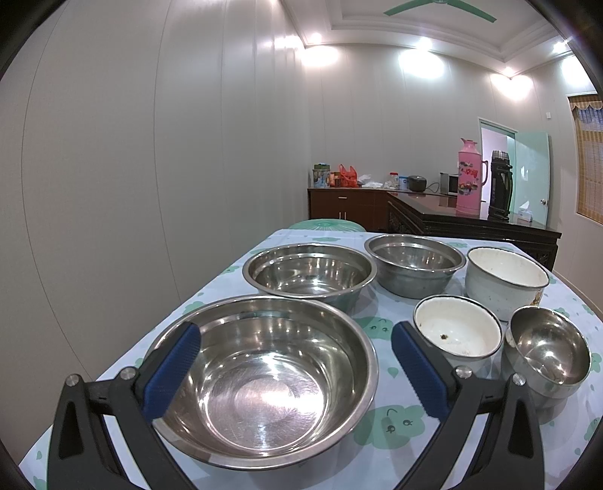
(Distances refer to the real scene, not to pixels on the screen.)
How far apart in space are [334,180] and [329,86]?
1369 millimetres

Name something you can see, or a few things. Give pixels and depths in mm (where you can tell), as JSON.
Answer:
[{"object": "small white bowl", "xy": [458, 334], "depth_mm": 215}, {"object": "flowered cloth", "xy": [396, 426], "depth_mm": 131}, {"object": "largest steel bowl", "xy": [264, 381], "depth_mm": 187}, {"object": "big white enamel bowl", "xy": [505, 277]}, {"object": "small steel bowl", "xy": [547, 351]}]

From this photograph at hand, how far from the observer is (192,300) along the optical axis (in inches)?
12.88

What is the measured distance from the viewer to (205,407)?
0.516 ft

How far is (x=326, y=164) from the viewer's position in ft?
8.764

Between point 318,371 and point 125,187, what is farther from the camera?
point 125,187

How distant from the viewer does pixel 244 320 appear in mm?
216

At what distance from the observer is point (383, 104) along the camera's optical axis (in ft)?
7.780

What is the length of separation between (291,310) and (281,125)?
1.721 m

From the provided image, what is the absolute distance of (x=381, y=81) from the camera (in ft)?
7.395

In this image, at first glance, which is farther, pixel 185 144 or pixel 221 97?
pixel 221 97

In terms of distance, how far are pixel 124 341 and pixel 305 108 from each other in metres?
2.897

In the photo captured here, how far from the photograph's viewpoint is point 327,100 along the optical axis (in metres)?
2.523

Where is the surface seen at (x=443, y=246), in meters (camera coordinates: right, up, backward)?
(0.274, 0.021, -0.359)

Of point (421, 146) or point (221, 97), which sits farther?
point (421, 146)

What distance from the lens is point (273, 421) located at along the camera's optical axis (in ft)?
0.489

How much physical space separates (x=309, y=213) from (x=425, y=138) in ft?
6.223

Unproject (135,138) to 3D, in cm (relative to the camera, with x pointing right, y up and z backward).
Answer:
(-39.5, 29.5, -41.5)
